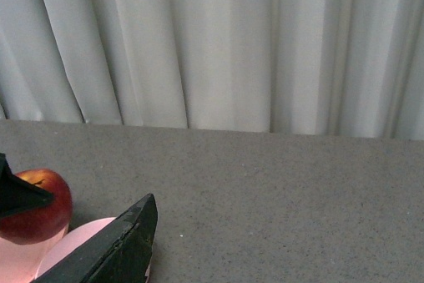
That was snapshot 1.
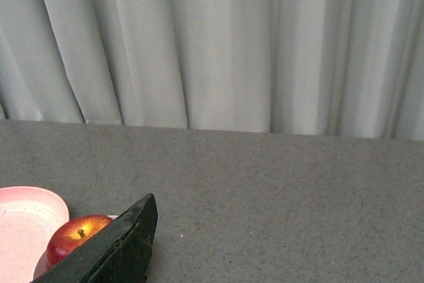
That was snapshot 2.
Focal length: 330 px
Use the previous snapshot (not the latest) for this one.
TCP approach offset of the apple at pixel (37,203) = 0.167 m
